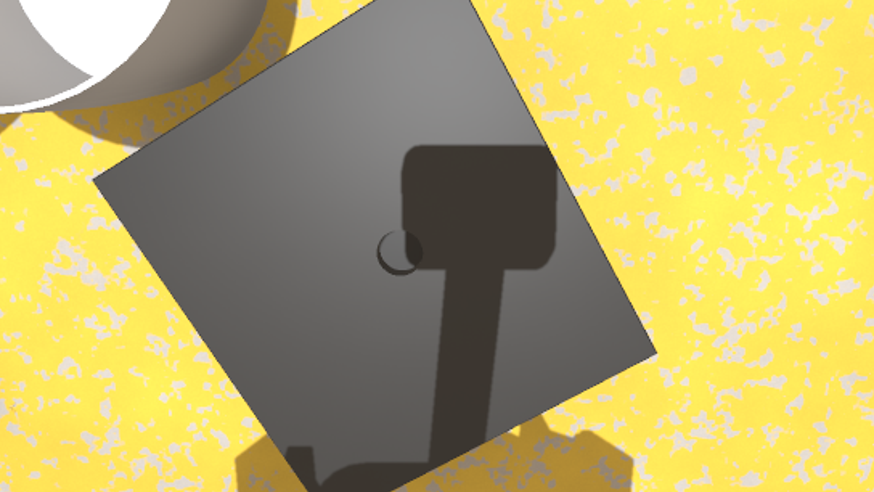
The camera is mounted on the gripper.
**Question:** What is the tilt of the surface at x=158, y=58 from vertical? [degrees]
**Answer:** 3°

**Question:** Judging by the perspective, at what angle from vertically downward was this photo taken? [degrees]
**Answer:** 10°

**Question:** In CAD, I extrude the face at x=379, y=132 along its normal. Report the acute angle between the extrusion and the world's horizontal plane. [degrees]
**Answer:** 90°

